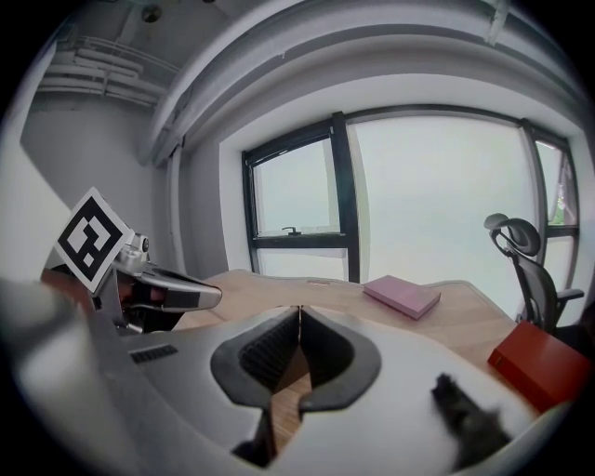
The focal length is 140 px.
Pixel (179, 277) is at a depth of 16 cm.
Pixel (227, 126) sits 92 cm from the camera.
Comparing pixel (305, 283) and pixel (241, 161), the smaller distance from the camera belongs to pixel (305, 283).
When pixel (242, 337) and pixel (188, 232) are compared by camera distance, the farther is pixel (188, 232).
